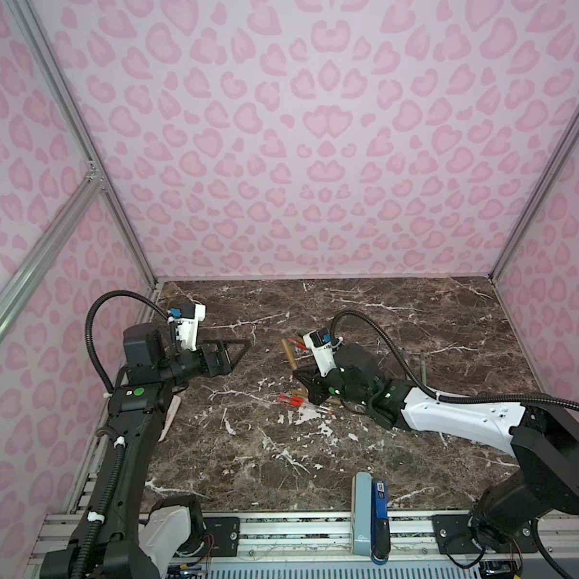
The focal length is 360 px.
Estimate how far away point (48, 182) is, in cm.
80.0
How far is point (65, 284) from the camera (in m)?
0.862
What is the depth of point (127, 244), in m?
1.111
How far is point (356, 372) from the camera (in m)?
0.635
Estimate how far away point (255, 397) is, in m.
0.957
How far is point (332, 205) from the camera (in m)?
1.062
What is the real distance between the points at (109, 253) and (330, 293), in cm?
67.3
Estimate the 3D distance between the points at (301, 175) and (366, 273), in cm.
42.9
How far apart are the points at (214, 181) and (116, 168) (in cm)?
25.6
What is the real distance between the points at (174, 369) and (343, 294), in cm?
67.3
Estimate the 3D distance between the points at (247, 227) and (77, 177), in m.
0.451
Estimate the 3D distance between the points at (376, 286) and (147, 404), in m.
0.850
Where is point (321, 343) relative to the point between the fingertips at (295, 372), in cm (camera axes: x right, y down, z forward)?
5.4, -7.5, -10.5
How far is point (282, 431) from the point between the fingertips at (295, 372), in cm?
18.4
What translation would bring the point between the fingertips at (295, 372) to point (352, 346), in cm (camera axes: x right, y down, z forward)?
11.1, -7.4, -15.5
